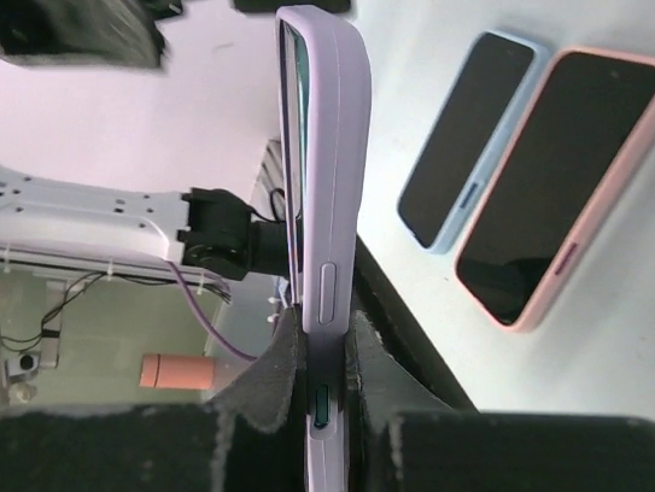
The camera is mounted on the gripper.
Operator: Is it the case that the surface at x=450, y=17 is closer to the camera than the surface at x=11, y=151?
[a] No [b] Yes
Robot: b
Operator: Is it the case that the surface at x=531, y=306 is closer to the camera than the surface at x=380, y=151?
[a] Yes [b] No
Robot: a
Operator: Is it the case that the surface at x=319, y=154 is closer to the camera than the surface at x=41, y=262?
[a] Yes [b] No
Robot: a
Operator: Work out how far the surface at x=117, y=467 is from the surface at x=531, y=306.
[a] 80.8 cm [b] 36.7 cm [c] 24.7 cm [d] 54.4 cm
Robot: c
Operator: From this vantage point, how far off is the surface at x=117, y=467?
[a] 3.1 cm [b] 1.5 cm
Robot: a
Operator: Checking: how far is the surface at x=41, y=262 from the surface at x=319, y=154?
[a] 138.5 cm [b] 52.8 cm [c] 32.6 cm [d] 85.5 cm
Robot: d
